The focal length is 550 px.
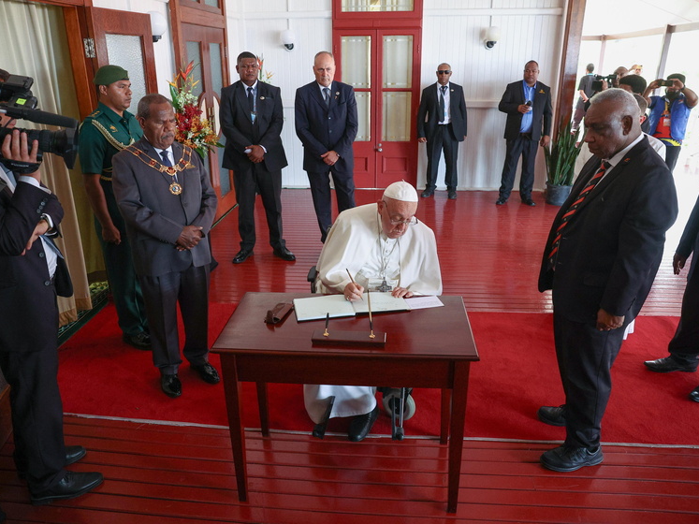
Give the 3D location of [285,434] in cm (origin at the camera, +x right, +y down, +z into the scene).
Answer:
(-33, 90, 284)

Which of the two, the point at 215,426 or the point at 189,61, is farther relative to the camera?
the point at 189,61

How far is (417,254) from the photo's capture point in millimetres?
2865

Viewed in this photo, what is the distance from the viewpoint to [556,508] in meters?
2.37

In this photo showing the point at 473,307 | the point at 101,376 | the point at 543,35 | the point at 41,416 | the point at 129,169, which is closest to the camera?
the point at 41,416

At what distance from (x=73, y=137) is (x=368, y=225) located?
1425mm

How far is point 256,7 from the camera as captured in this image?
7751mm

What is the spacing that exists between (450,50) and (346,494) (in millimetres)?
6749

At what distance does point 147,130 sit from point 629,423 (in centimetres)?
297

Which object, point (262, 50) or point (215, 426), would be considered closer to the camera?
point (215, 426)

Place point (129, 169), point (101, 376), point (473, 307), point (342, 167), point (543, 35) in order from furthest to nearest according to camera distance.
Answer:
point (543, 35), point (342, 167), point (473, 307), point (101, 376), point (129, 169)

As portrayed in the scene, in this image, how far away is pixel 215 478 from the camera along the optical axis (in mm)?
2548

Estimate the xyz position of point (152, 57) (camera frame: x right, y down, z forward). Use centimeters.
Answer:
(-171, -178, 473)

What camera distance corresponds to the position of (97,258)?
4.68 m

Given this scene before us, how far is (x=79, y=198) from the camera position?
177 inches

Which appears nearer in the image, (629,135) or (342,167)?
(629,135)

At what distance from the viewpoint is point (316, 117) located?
524 cm

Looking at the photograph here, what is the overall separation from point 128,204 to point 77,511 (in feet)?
4.73

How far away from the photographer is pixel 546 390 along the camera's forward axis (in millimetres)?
3242

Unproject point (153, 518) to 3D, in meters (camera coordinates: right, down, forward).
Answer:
(-0.84, 1.10, 2.33)

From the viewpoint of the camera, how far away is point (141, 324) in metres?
3.80

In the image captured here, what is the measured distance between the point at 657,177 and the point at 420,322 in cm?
108

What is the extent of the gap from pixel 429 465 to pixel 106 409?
5.96 ft
